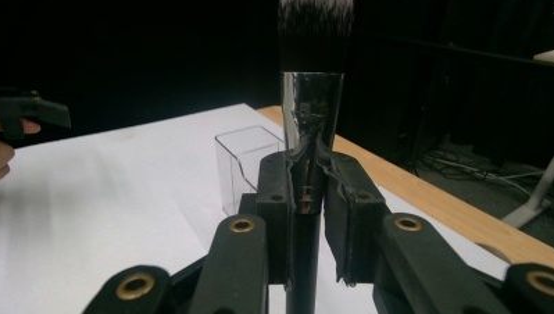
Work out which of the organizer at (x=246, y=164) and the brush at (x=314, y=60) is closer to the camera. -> the brush
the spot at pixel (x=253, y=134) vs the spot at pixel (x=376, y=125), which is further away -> the spot at pixel (x=376, y=125)
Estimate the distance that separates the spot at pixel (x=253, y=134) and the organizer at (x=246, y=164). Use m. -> 0.048 m
